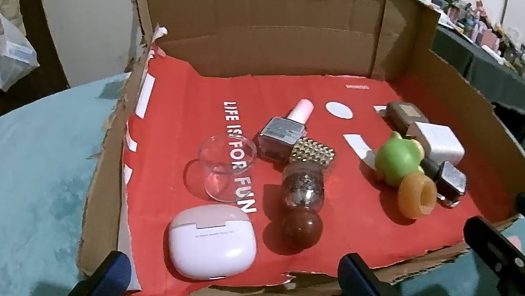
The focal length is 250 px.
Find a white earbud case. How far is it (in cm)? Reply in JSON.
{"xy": [211, 241], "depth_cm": 13.6}
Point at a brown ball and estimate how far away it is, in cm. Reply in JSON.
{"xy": [302, 230], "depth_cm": 14.3}
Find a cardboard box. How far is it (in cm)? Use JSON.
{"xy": [300, 3], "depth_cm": 22.2}
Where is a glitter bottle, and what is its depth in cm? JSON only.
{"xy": [303, 183], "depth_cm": 15.8}
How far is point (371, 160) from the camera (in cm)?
20.3
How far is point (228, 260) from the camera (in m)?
0.133
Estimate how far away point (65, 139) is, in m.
0.243
